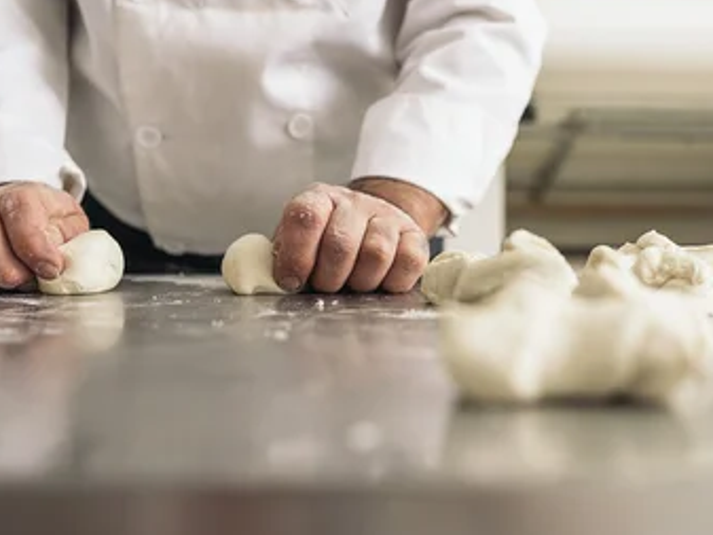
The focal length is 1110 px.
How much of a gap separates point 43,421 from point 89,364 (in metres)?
0.10

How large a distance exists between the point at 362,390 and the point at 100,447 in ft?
0.32

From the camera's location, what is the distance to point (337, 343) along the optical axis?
0.46 m

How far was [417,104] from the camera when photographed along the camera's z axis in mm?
877

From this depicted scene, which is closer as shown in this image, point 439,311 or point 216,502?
point 216,502

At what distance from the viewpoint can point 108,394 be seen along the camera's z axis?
1.16 ft

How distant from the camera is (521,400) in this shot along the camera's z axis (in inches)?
12.7

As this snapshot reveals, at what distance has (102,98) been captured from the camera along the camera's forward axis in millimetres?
1062

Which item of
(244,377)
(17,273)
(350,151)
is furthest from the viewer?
(350,151)

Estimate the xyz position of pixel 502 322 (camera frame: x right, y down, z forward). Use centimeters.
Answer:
(4, 2, 33)

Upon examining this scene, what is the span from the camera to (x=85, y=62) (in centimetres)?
104

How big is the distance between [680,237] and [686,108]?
33 centimetres

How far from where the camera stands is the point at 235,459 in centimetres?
26

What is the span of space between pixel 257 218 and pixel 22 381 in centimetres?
69

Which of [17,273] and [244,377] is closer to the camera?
[244,377]

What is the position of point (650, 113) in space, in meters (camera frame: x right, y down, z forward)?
(0.43, -0.22, 1.58)

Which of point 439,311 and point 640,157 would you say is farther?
point 640,157

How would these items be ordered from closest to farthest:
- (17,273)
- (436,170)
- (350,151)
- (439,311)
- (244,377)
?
1. (244,377)
2. (439,311)
3. (17,273)
4. (436,170)
5. (350,151)

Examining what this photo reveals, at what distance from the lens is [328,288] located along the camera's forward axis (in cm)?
69

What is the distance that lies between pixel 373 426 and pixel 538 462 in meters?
0.06

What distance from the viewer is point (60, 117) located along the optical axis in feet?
3.26

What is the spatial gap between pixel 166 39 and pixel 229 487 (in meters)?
0.78

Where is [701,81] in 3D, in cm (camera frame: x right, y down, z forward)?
(49, -26, 153)
